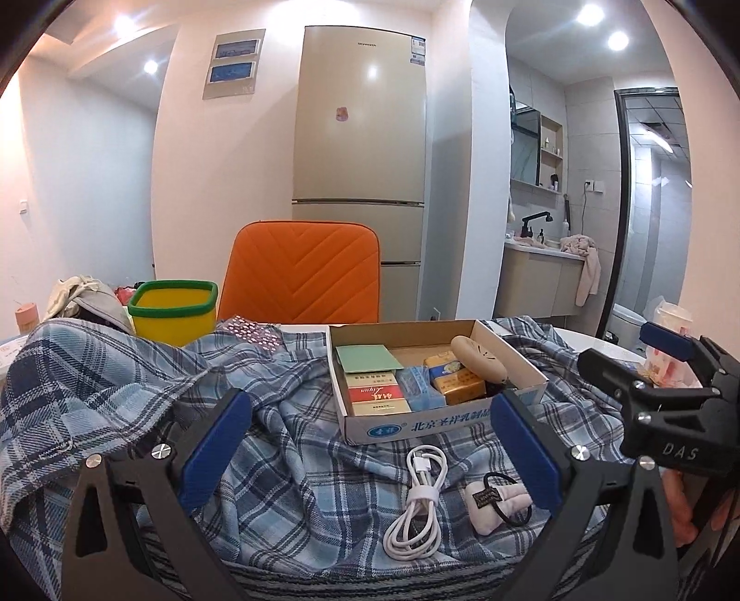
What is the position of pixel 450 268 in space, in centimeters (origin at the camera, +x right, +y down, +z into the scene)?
(41.8, -20.4, 140.9)

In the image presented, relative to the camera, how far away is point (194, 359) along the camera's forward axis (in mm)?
265

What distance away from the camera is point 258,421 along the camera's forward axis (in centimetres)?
24.0

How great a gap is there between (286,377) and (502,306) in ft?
4.787

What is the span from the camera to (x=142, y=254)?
2.398 metres

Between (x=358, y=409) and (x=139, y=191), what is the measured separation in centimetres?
346.4

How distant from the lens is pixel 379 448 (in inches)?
9.42

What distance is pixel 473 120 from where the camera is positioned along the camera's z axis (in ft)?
3.422

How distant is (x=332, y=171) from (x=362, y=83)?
0.399 meters

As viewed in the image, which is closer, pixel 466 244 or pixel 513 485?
pixel 513 485

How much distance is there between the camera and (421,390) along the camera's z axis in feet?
0.909

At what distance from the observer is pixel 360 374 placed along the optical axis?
31.3 cm

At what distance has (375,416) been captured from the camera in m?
0.230

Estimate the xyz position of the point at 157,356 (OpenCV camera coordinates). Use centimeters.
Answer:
(-17.7, 4.0, 18.8)

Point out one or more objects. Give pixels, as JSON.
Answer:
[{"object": "coiled white cable", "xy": [418, 505]}]

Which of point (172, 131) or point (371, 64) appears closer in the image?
point (371, 64)

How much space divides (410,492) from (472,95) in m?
1.475

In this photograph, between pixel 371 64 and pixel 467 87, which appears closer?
pixel 371 64
